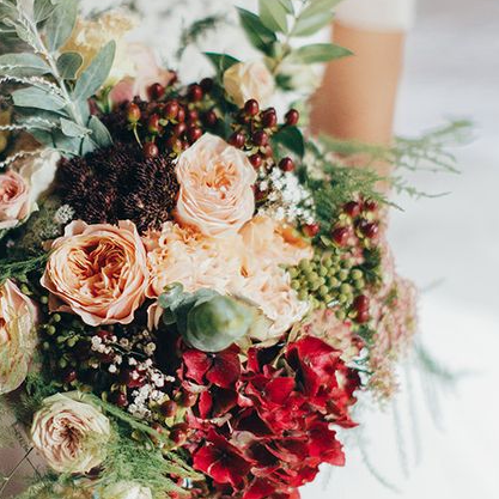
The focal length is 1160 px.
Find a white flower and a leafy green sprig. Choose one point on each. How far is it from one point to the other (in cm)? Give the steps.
White flower: at (70, 433), depth ≈ 72.5 cm
Leafy green sprig: at (43, 62), depth ≈ 75.7 cm
Gap across the image ≈ 23.9 cm
Depth gap = 75.7 - 72.5 = 3.2 cm
Distance = √(gap across the image² + depth gap²) = √(23.9² + 3.2²) = 24.1 cm
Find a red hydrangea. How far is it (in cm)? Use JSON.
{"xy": [265, 423], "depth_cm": 72.7}
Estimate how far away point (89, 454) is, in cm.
71.8
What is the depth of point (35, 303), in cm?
76.1
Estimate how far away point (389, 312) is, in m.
0.812
